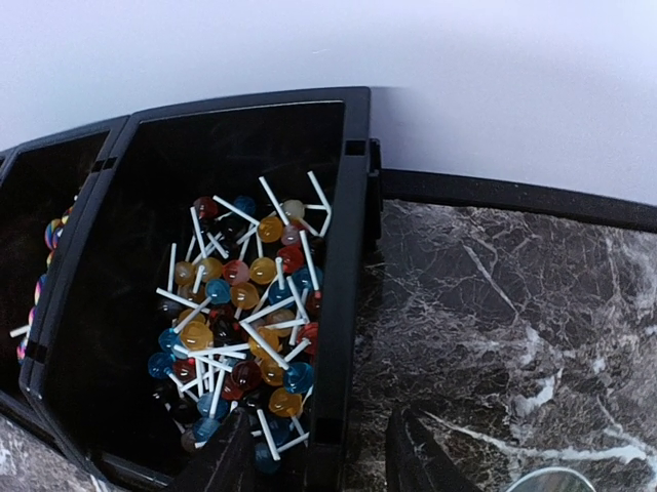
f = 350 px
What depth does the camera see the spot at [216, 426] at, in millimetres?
It's about 141mm away.
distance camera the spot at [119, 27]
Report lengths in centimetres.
Roughly 14.9cm.
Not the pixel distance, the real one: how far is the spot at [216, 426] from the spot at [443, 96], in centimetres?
Roughly 19.4cm.
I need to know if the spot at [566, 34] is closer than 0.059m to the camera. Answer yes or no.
no
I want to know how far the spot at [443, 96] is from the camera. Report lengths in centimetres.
16.1cm.
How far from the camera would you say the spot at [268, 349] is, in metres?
It's roughly 0.144m from the lens.
